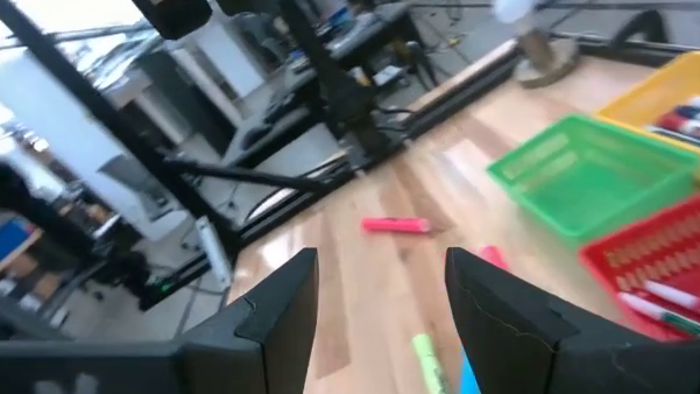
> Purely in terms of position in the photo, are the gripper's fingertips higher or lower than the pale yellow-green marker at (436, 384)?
In the photo, the gripper's fingertips appear higher than the pale yellow-green marker at (436, 384).
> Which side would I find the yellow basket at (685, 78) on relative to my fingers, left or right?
Confirmed: right.
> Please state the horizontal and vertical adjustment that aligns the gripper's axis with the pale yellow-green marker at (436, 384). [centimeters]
To line the gripper up with the pale yellow-green marker at (436, 384) in its own frame, it should move 6.4 centimeters right and 20.0 centimeters down.
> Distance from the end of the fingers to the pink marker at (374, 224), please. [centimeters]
44.6 centimeters in a straight line.
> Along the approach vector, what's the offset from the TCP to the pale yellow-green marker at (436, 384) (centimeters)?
Approx. 14.1 centimeters.
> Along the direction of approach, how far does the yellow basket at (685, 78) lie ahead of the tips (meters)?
Approx. 0.294 meters.
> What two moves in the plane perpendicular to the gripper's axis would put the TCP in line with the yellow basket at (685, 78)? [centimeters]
The sideways and vertical offset from the gripper's axis to the yellow basket at (685, 78) is 32.6 centimeters right and 3.4 centimeters up.
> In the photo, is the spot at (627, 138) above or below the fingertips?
The spot at (627, 138) appears above the fingertips in the photo.
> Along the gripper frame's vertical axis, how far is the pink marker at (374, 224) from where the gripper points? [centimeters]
The gripper's vertical error to the pink marker at (374, 224), expressed in its own frame, is 17.8 centimeters down.
